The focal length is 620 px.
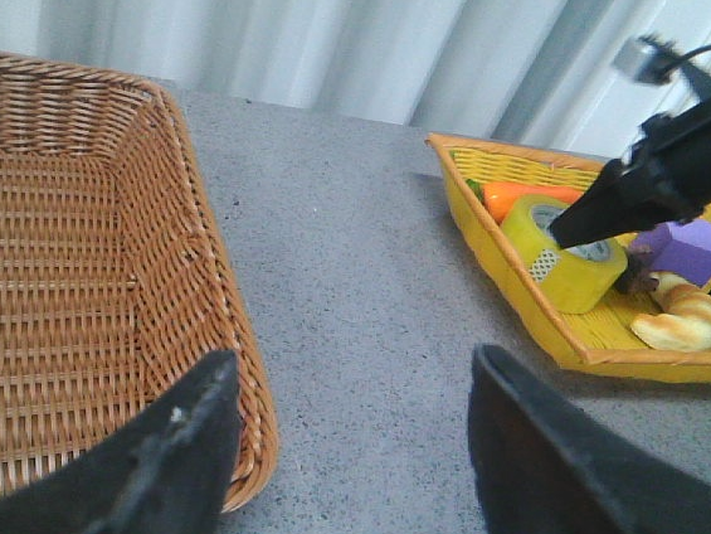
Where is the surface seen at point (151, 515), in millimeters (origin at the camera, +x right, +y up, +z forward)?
(-22, -27, 68)

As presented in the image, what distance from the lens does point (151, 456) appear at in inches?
2.91

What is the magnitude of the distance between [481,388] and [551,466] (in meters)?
0.028

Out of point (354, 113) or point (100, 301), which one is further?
point (354, 113)

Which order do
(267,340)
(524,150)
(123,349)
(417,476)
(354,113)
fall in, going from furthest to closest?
(354,113) → (524,150) → (267,340) → (417,476) → (123,349)

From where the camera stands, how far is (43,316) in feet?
1.076

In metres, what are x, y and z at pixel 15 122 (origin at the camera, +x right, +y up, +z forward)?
(-0.227, 0.096, 0.414)

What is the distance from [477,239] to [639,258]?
0.626 ft

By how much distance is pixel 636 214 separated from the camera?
41.7 cm

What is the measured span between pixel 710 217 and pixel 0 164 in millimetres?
702

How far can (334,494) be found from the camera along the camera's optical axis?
1.096ft

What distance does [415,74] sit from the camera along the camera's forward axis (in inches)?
27.83

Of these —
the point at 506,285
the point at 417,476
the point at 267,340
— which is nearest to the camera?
the point at 417,476

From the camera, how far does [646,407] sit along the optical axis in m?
0.491

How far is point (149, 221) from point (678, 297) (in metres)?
0.460

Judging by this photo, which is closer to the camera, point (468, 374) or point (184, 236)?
point (184, 236)

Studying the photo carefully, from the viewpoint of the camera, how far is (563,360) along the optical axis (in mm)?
444

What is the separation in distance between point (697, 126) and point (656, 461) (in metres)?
0.365

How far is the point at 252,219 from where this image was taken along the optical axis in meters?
0.480

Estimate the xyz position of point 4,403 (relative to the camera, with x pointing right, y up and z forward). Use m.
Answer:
(-0.160, -0.062, 0.288)

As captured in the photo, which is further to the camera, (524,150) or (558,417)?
(524,150)

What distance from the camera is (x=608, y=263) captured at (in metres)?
0.522

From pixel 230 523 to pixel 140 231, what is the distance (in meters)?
0.181
